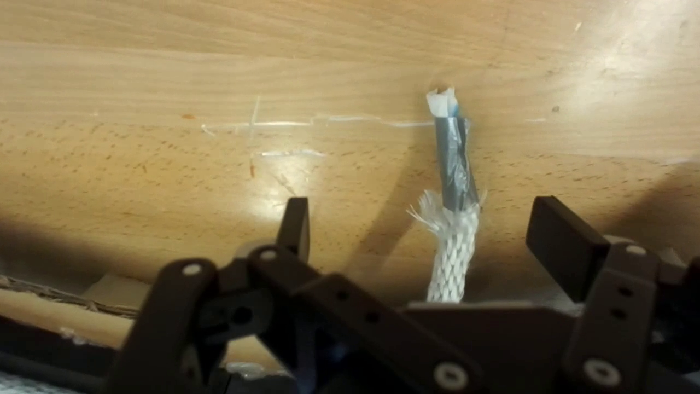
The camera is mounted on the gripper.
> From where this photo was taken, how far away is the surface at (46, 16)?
22.0 cm.
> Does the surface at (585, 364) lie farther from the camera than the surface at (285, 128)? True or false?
False.
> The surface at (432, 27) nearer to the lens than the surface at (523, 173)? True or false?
True.
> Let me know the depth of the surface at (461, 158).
22.0 cm.
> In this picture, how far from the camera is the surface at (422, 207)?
25.6 cm.
